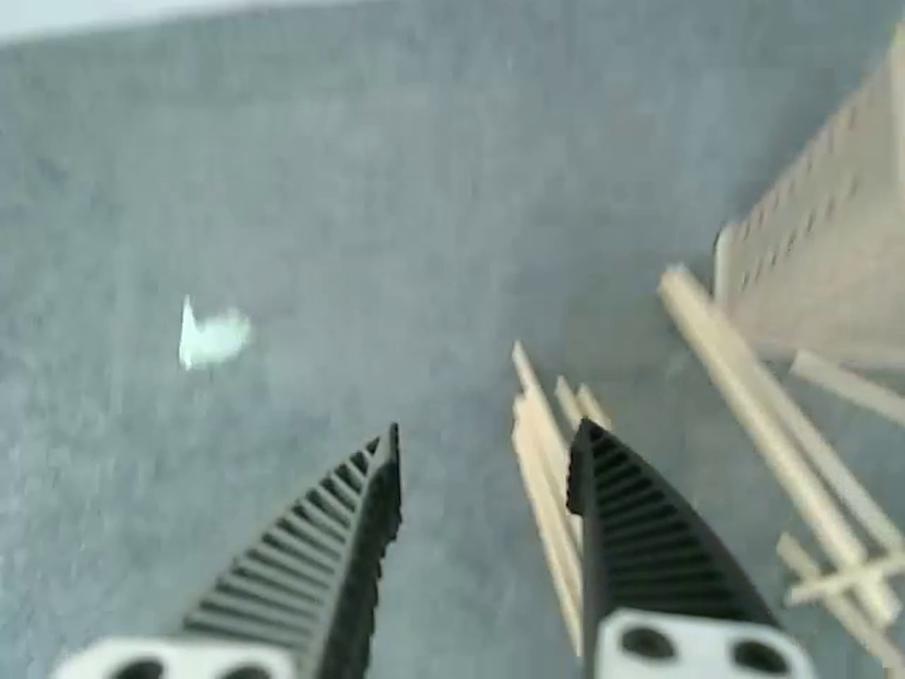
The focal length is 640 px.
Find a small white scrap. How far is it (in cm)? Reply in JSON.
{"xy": [212, 337], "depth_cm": 35.1}
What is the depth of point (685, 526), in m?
0.096
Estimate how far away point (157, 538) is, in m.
0.324
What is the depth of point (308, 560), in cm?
9.1
